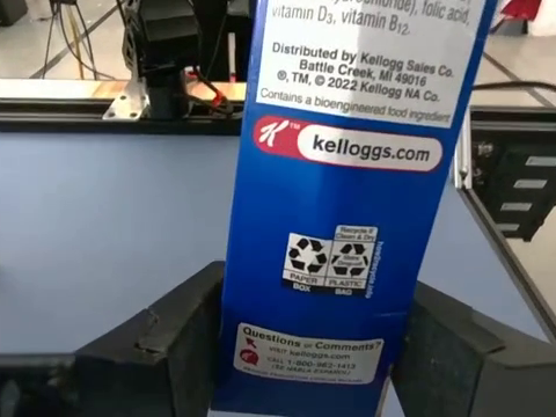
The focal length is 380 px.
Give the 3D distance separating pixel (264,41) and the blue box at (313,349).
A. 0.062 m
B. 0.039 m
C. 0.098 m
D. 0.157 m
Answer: A. 0.062 m
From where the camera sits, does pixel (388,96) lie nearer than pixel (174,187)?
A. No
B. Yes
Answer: B. Yes
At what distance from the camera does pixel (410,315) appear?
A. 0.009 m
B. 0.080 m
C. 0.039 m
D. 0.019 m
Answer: B. 0.080 m
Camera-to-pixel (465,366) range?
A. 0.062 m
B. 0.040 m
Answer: A. 0.062 m
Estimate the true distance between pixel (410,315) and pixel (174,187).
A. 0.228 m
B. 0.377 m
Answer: B. 0.377 m
